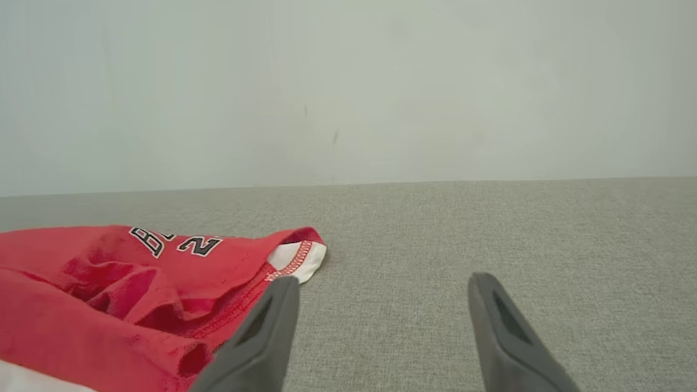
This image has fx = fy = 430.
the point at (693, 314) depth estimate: 7.7 in
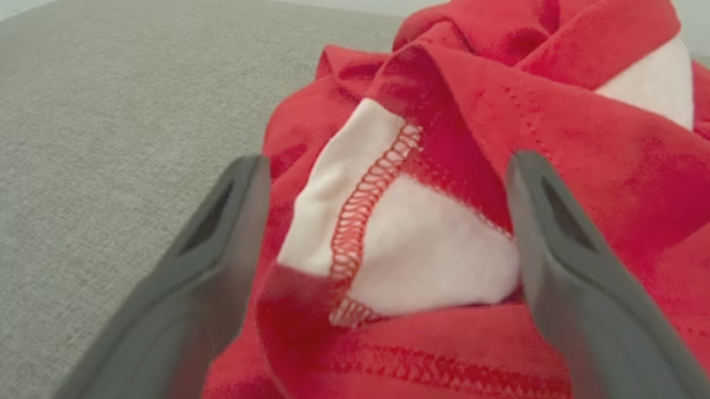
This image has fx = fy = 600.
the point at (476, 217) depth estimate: 5.2 in
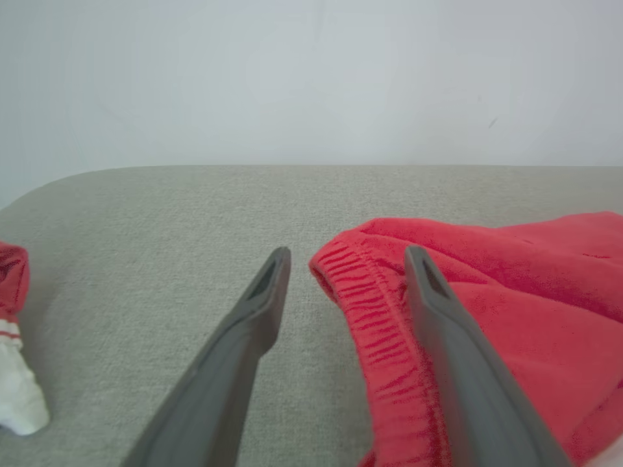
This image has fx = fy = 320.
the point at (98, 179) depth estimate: 14.0 in
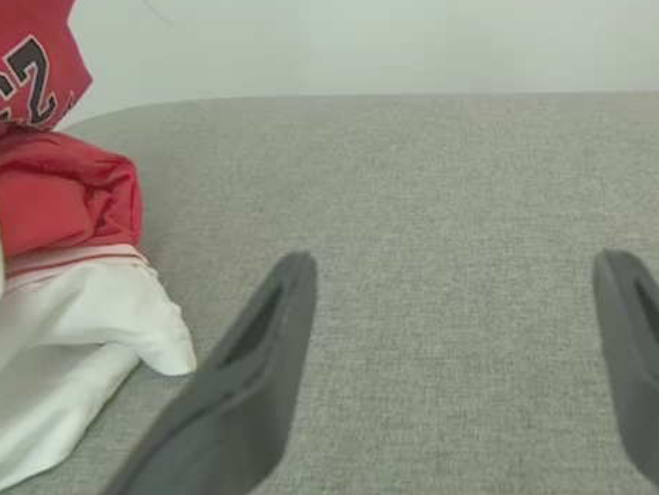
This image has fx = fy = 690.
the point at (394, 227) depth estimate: 12.3 in
